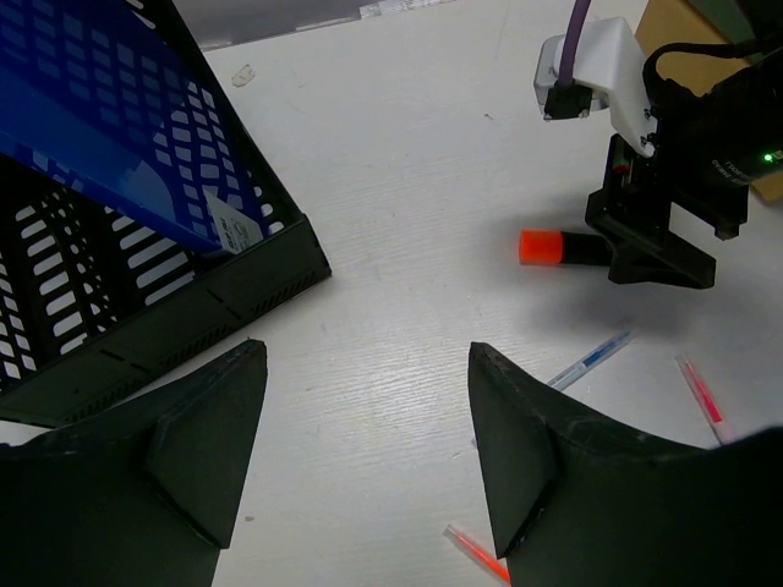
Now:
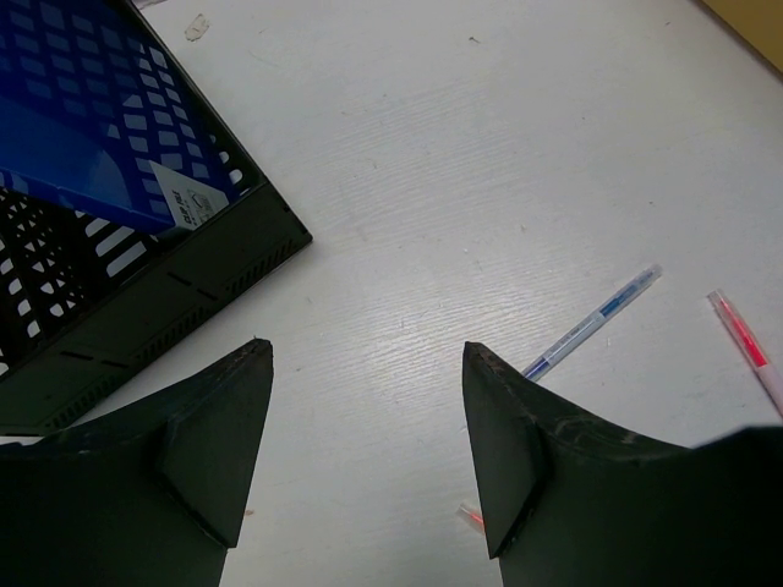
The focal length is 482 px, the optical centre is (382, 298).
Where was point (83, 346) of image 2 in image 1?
[120, 347]
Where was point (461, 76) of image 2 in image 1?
[475, 145]
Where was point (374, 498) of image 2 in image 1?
[369, 514]
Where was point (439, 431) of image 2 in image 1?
[433, 456]
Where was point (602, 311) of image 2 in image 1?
[585, 361]
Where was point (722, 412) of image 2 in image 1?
hidden
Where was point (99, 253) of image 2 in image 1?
[131, 265]
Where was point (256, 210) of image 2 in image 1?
[292, 243]
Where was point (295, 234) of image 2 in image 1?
[318, 267]
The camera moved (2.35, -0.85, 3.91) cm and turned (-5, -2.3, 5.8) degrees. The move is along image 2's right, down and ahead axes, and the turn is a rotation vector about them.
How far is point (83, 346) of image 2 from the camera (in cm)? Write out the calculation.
Match in image 1: (120, 347)
Lens distortion: small
With the camera's turn undone = (120, 347) rotated by (5, 2.3, -5.8) degrees = (150, 329)
Disparity in x = 150 - 83 = 67 px
Pixels from centre = 150 - 382 = -232 px
Depth = (focal length * move right - pixels from centre * move ahead) / disparity = (482 * 2.35 - (-232) * 3.91) / 67 = (1132.7 - (-907.12)) / 67 = 2039.82 / 67 = 30.4 cm
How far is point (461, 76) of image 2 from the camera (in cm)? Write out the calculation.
Match in image 1: (475, 145)
Lens distortion: small
With the camera's turn undone = (475, 145) rotated by (5, 2.3, -5.8) degrees = (480, 86)
Disparity in x = 480 - 461 = 19 px
Pixels from centre = 480 - 382 = 98 px
Depth = (focal length * move right - pixels from centre * move ahead) / disparity = (482 * 2.35 - 98 * 3.91) / 19 = (1132.7 - 383.18) / 19 = 749.52 / 19 = 39.4 cm
